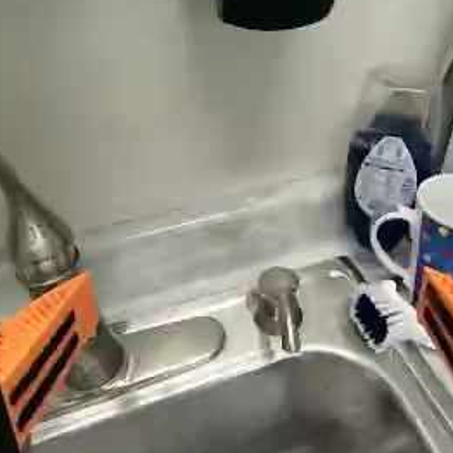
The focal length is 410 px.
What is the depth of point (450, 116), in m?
0.46
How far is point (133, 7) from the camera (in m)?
0.34
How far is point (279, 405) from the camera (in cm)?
45.3
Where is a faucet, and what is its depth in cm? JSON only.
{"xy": [42, 251], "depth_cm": 30.6}
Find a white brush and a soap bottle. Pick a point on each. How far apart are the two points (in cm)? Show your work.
White brush: at (384, 317), depth ≈ 40.1 cm
Soap bottle: at (400, 113), depth ≈ 40.2 cm
Gap in the image plane ≈ 19.9 cm
Depth gap = 40.2 - 40.1 = 0.1 cm
Straight-line distance = √(gap in the image plane² + depth gap²) = √(19.9² + 0.1²) = 19.9 cm
